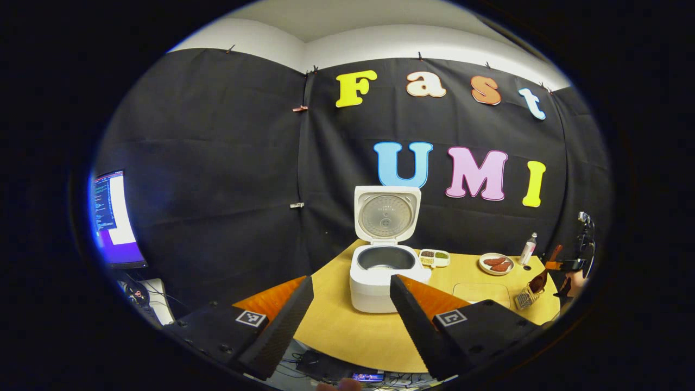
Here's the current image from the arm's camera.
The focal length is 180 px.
Input: Can you measure point (324, 200) to the cooker lid at (386, 213)? In cm, please.
Output: I get 60.0 centimetres.
Input: Between the rice cooker at (379, 277) and point (260, 100), how far is it? In cm, please.
Output: Just about 113.6 centimetres.
Input: What's the range from the camera to the cooker lid at (386, 213)? In cm, please.
Output: Estimated at 63.5 centimetres.
Input: Checking: how far is the rice cooker at (379, 277) from my camera right now? In cm, please.
Output: It's roughly 42.0 centimetres from the lens.
Input: camera to point (324, 200) distance pls
In cm, please.
Output: The camera is 115.2 centimetres from point (324, 200).
Input: Point (470, 309) is how far from the camera? In cm, please.
Output: 6.1 centimetres from the camera.
Input: What's the as-the-crow-flies distance from point (347, 245) to point (282, 80)? In cm, please.
Output: Estimated: 138.5 centimetres.
Input: Say the depth of point (260, 100). In cm, please.
Output: 76.9 centimetres from the camera.
